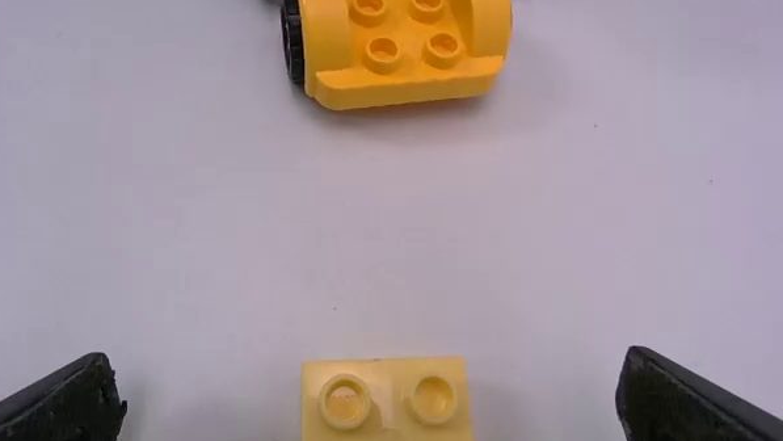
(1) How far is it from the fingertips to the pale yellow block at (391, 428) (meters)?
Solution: 0.009 meters
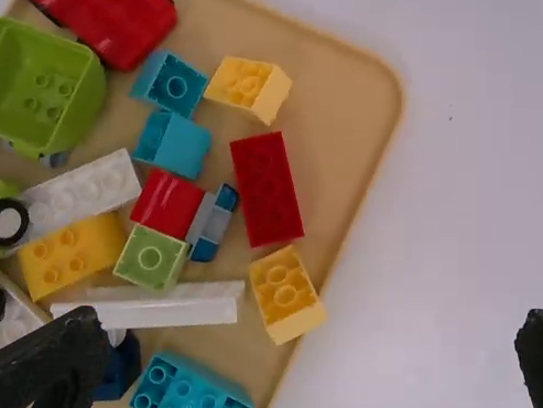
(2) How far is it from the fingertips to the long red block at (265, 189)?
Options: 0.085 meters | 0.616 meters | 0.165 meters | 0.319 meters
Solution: 0.165 meters
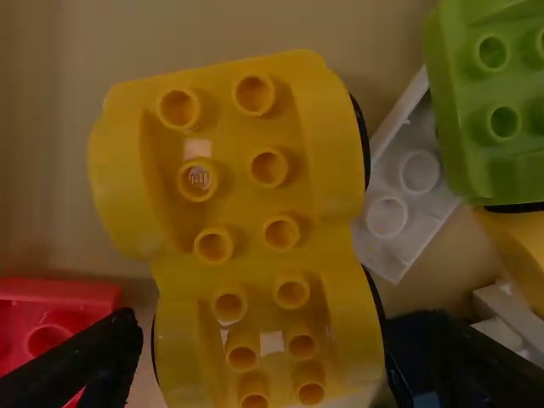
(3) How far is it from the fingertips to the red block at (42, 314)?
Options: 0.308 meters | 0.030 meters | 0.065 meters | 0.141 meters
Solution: 0.065 meters
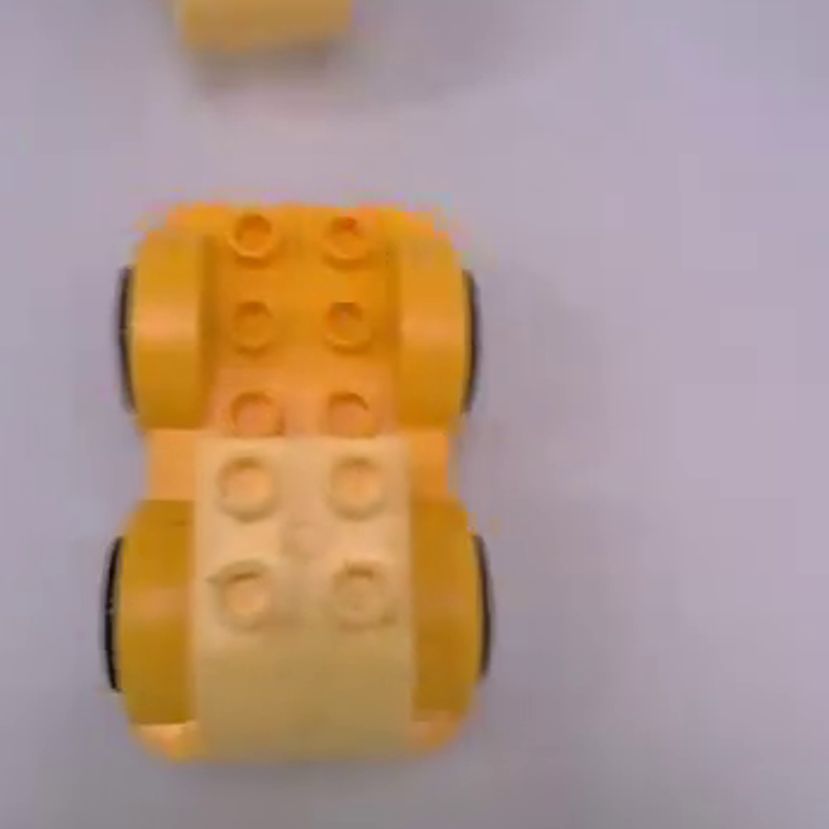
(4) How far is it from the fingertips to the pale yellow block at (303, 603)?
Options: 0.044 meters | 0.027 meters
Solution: 0.044 meters
